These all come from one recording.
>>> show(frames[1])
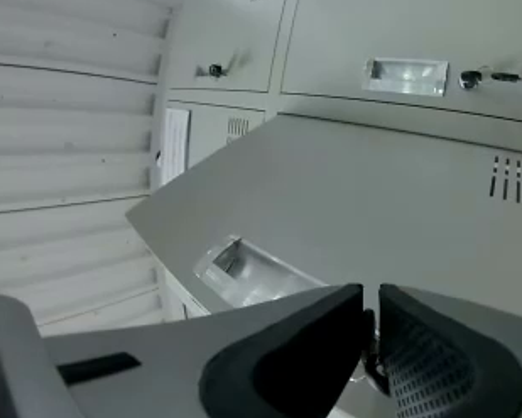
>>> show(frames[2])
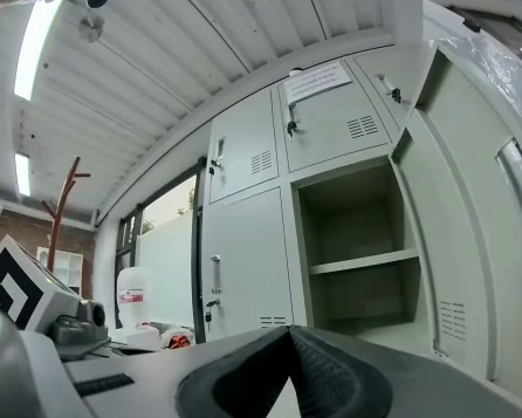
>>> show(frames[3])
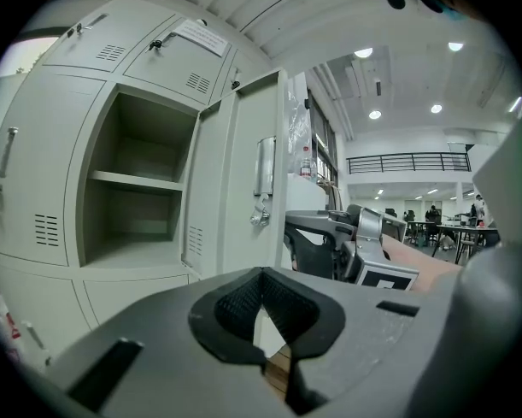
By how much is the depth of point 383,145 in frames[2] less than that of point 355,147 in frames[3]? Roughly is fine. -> 454 centimeters
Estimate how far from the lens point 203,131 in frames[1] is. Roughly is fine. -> 58 centimeters
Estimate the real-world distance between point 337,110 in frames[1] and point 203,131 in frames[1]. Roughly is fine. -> 35 centimeters
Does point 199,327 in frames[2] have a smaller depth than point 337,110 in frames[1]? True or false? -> false
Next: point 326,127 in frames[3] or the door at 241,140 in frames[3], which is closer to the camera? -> the door at 241,140 in frames[3]
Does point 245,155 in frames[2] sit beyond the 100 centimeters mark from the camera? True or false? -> false
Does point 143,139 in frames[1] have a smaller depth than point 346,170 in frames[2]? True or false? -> false
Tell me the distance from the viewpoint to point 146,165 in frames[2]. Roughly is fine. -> 229 centimeters
